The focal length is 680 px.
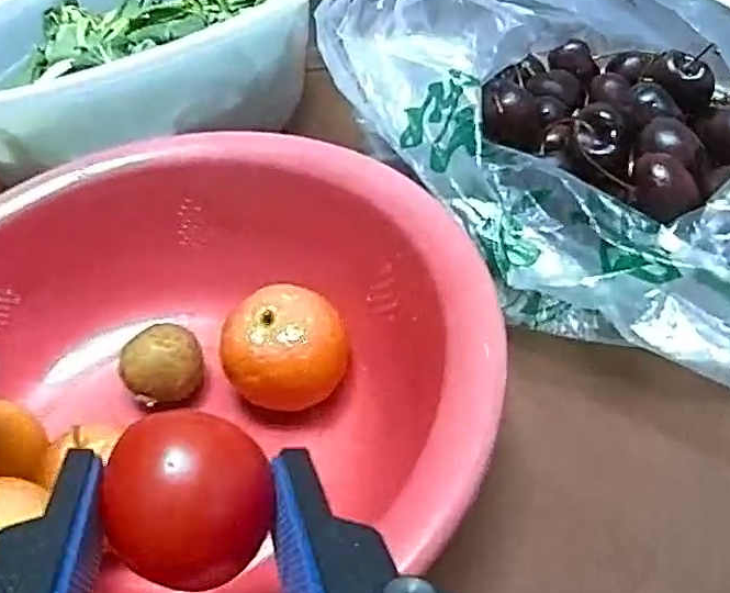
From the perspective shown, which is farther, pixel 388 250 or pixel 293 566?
pixel 388 250

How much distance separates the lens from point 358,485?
0.181 meters

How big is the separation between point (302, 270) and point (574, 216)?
9.0 cm

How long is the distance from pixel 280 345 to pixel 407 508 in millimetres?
81

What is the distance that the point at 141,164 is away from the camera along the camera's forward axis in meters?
0.225

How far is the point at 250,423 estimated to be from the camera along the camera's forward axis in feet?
0.674

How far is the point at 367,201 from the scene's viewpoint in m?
0.197

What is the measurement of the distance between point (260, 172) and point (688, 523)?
0.568 feet

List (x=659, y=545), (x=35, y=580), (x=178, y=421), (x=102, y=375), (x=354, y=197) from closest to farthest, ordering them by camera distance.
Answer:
(x=35, y=580)
(x=178, y=421)
(x=659, y=545)
(x=354, y=197)
(x=102, y=375)

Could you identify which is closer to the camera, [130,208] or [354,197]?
[354,197]

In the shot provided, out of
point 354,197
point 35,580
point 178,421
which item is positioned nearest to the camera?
point 35,580

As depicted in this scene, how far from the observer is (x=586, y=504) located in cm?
17.7

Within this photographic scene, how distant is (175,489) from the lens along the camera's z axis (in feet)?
0.326

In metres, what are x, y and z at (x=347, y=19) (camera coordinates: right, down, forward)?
(-0.003, -0.109, 0.253)

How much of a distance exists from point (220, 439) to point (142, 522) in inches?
0.74

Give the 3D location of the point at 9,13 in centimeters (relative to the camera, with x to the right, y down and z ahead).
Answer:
(-21.6, -18.4, 35.6)

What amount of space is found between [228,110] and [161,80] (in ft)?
0.135

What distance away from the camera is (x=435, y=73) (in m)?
0.220

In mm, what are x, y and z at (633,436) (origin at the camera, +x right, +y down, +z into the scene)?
(84, 41, 192)

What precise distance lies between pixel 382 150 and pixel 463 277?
7.8 cm

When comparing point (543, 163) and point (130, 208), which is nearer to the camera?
point (543, 163)

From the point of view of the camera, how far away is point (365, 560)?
88 mm

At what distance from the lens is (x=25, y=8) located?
1.198ft
